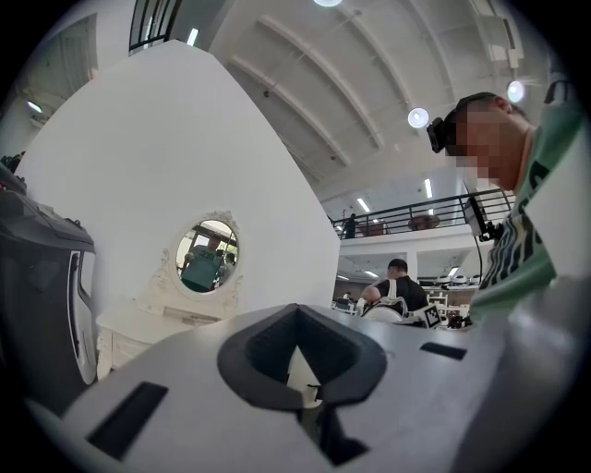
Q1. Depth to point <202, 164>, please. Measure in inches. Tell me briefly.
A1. Point <202, 164> is at a depth of 37.5 in.

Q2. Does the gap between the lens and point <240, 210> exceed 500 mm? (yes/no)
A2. yes

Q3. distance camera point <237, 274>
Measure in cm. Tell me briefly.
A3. Looking through the camera, point <237, 274> is about 108.1 cm away.

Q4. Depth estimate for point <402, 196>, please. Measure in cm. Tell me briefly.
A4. Point <402, 196> has a depth from the camera of 525.9 cm.

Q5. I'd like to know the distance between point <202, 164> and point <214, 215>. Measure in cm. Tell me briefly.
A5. Point <202, 164> and point <214, 215> sit about 45.4 cm from each other.

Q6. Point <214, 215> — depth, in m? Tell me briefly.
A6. The depth of point <214, 215> is 0.997 m.

